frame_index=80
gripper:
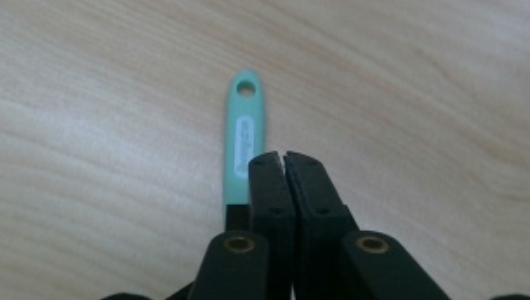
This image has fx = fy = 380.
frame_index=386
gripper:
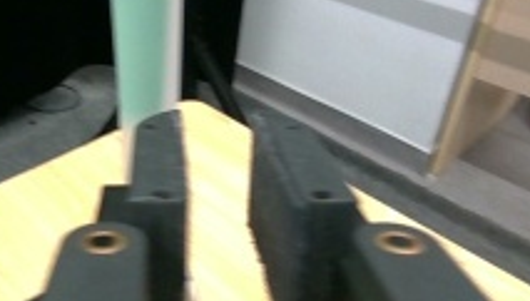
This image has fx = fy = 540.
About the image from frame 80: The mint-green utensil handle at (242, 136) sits 14.6 cm from the camera.
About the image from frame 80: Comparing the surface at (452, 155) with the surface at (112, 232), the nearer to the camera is the surface at (112, 232).
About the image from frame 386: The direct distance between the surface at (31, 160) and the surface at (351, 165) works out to 91.4 cm.
